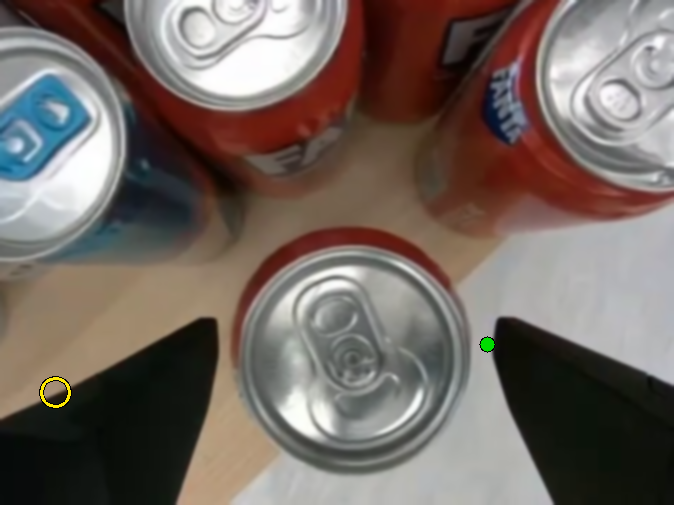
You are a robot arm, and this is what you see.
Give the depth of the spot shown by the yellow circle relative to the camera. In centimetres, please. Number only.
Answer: 22.3
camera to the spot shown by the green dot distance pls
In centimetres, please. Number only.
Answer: 27.1
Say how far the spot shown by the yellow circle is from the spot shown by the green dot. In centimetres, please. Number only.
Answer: 23.8
